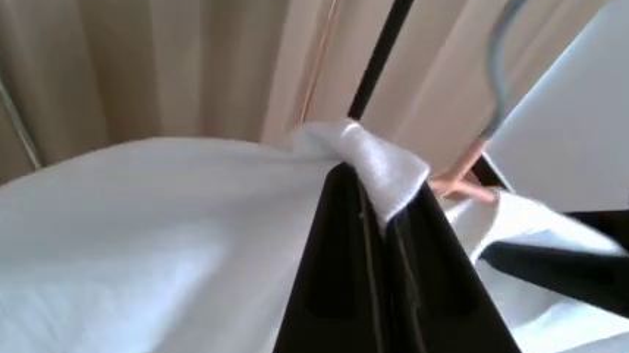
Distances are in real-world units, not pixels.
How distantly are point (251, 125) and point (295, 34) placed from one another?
8.78 inches

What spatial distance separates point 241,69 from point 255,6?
124 millimetres

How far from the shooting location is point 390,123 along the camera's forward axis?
118.1 cm

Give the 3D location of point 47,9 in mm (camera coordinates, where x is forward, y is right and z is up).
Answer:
(584, -316, 198)

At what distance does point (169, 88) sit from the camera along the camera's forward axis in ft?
2.51

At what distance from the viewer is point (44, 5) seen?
1.894ft

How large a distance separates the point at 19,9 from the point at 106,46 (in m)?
0.11

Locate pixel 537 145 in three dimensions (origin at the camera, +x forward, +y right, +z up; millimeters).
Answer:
(1491, 711, 98)

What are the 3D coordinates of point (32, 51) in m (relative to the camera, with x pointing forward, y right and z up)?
(0.617, -0.353, 0.156)

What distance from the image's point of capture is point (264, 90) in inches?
33.64

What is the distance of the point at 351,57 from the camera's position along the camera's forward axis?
2.849ft

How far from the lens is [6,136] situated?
27.63 inches

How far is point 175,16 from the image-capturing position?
661 millimetres

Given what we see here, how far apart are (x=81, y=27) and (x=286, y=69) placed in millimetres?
326

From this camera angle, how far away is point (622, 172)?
1.28m

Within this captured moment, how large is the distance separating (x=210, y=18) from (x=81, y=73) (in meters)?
0.19

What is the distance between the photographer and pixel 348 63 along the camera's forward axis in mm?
879

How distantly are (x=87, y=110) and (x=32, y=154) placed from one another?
0.11 meters
